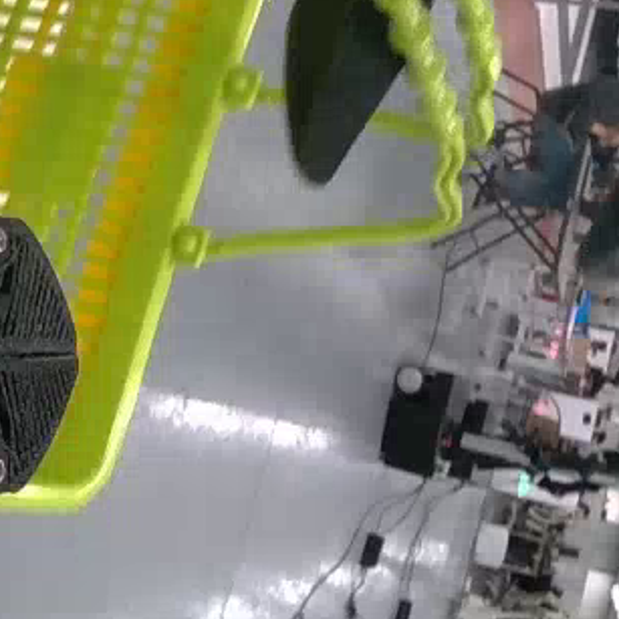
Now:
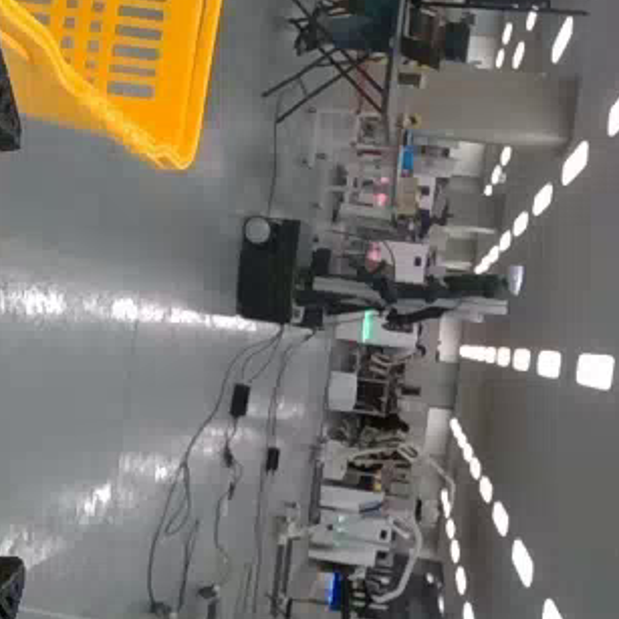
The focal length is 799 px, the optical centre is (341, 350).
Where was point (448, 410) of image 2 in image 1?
[611, 575]
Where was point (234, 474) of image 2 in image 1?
out of view
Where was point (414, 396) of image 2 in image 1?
[572, 557]
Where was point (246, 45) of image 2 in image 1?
[420, 197]
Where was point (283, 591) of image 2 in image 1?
out of view
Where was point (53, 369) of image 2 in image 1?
[165, 511]
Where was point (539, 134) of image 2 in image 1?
out of view
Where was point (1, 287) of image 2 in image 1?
hidden
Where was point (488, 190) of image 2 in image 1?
out of view
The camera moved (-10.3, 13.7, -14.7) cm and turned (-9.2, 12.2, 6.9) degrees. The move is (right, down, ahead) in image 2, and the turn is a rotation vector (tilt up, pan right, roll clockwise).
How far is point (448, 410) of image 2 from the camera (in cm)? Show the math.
In image 1: (611, 575)
Lens distortion: small
With the camera's turn undone = (611, 575) rotated by (9.2, -12.2, -6.9) degrees = (442, 413)
Shift in x = 442 - 448 = -6 px, too small to triangulate
Depth ≈ 930.9 cm
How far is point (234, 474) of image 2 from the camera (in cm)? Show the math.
In image 1: out of view, so can't triangulate
Depth ≈ 505.4 cm
